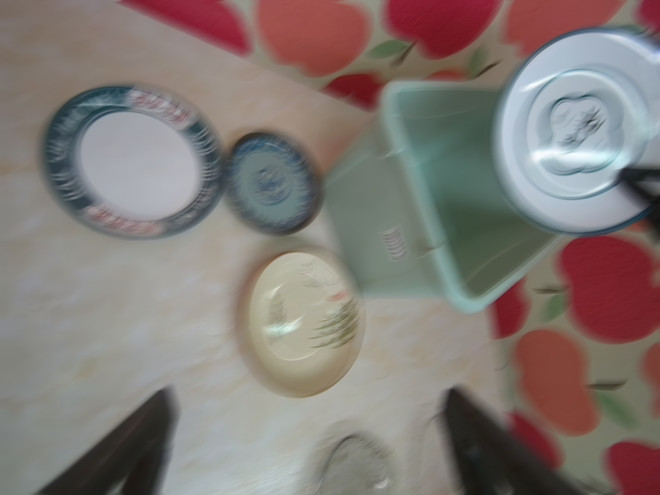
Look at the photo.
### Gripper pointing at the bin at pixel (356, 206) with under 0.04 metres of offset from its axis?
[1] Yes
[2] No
[2] No

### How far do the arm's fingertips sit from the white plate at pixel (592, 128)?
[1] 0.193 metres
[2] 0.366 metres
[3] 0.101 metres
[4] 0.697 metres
[2] 0.366 metres

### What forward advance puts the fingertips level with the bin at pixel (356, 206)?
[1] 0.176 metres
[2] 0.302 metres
[2] 0.302 metres

